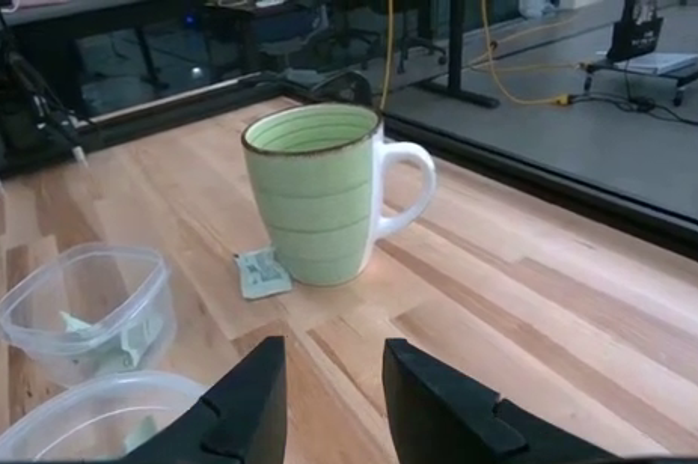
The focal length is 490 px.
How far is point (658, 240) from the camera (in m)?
0.32
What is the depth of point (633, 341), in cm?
26.1
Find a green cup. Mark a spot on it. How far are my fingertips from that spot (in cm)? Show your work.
Where the fingertips would meet: at (342, 356), depth ≈ 10.9 cm
Green cup: at (321, 157), depth ≈ 27.1 cm
Ahead = object depth − fingertip depth = 27.1 − 10.9 = 16.2 cm
Right of the fingertips ≈ 0.4 cm
Down from the fingertips ≈ -8.3 cm
Distance = √(ahead² + right² + down²) = √(16.2² + 0.4² + (-8.3)²) = 18.2 cm
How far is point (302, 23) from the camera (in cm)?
293.2
